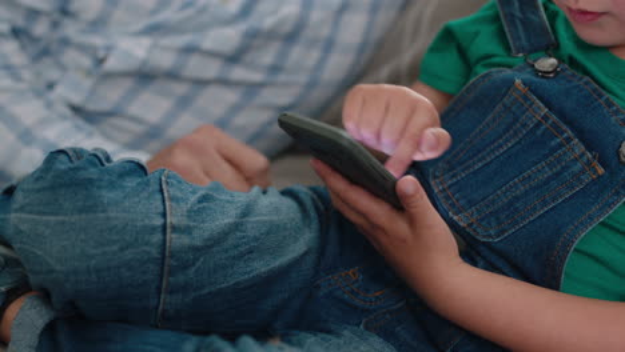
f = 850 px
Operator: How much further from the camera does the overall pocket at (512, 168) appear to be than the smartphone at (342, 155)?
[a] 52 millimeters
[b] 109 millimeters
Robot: [b]
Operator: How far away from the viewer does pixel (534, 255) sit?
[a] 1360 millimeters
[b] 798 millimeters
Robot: [b]
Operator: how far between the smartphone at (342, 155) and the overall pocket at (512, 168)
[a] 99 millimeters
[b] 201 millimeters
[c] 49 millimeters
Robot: [b]
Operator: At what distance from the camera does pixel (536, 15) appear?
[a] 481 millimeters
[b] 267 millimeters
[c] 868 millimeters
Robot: [c]
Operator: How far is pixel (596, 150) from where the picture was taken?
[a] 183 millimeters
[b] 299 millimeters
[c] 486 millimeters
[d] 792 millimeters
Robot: [d]
